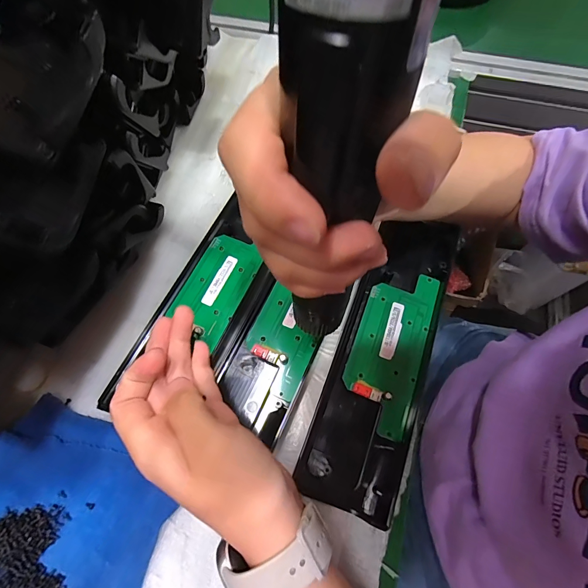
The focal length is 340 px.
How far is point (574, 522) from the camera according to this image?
0.21 m

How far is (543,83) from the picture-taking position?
16.08 inches

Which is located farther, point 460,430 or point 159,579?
point 460,430

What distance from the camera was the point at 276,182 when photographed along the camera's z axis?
10.0 centimetres

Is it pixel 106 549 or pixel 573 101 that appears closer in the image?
pixel 106 549

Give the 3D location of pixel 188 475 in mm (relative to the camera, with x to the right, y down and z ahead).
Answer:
(-50, 86, 161)

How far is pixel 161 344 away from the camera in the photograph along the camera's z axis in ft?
0.75

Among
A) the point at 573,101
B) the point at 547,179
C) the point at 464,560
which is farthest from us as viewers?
the point at 573,101

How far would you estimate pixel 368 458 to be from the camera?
246mm

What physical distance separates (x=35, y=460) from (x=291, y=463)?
183 millimetres

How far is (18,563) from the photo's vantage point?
0.22 m

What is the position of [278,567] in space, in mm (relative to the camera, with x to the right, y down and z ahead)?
(-7, 130, 162)

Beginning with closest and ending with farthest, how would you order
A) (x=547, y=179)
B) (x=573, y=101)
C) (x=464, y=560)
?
(x=547, y=179) → (x=464, y=560) → (x=573, y=101)

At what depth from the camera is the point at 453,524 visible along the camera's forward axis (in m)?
0.34

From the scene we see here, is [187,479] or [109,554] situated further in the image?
[109,554]

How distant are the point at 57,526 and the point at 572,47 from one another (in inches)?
53.81

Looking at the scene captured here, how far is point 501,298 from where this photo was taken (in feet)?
3.46

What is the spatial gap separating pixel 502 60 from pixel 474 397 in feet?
1.32

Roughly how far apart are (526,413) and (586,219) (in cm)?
15.2

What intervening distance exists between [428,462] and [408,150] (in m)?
0.39

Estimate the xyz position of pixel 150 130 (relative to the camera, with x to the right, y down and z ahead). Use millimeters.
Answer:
(-125, -142, 298)

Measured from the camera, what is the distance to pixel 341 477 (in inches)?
9.51

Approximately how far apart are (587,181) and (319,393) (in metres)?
0.25
